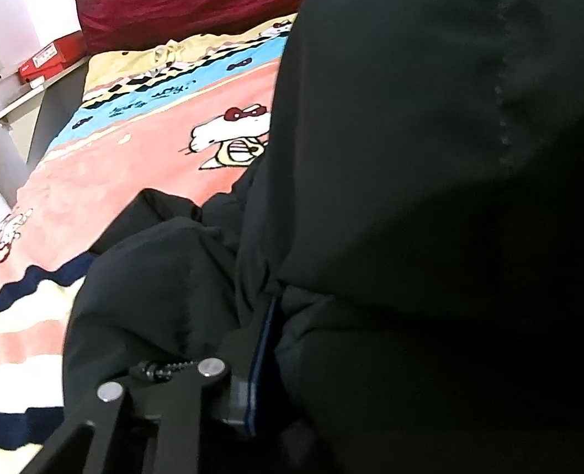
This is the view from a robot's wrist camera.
Find the distance between pixel (90, 143) and the bed at pixel (142, 174). Give it in cm. Leave out the unit. 36.6
If you stretched a string from pixel (356, 420) straight to pixel (38, 299), how long would it be, in cm? Leave out the unit. 33.3
Is the bed at pixel (142, 174) nearer than 70 cm to the camera or not? Yes.
Find the depth of pixel (126, 42). Give it in cm. Leave out the unit. 110.0
